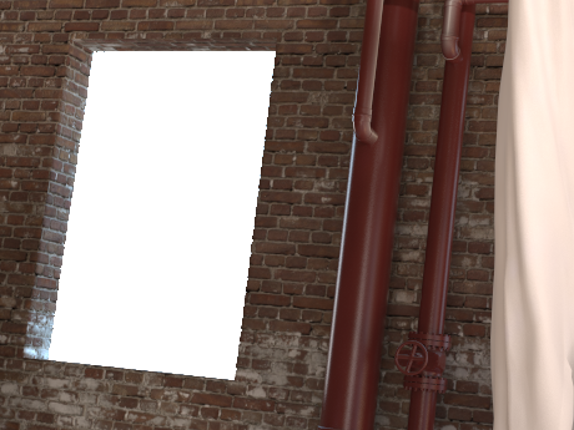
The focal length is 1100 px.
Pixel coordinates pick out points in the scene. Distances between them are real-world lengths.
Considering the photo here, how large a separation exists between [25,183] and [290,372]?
1.96m

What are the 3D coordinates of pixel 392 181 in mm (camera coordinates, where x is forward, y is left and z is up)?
(5211, -503, 160)

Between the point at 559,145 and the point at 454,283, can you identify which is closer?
the point at 559,145

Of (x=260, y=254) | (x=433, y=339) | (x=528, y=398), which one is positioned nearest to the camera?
(x=528, y=398)

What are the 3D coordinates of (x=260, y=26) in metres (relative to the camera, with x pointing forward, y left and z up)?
(5.93, 0.14, 1.00)

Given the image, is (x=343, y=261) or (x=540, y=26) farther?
(x=343, y=261)

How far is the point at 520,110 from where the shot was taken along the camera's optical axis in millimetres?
1585

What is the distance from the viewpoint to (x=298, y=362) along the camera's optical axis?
5510 millimetres

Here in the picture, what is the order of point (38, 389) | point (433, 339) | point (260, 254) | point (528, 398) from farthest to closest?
point (38, 389) > point (260, 254) > point (433, 339) > point (528, 398)

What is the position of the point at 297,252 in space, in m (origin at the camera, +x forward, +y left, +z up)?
(5.61, -0.06, -0.19)

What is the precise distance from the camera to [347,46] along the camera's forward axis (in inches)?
225

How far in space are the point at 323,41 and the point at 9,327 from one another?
2341mm

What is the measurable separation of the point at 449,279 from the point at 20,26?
3.02m

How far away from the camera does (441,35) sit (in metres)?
5.09

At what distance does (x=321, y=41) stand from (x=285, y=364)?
66.2 inches

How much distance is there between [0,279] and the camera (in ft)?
20.8

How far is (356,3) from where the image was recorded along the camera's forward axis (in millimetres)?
5724

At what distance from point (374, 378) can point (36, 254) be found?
2.19m

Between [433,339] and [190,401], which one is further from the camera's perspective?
[190,401]

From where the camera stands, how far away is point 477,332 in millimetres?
5161

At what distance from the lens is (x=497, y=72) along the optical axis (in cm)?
534

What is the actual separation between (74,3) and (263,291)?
2099 millimetres

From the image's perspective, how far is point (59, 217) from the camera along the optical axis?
6412 millimetres
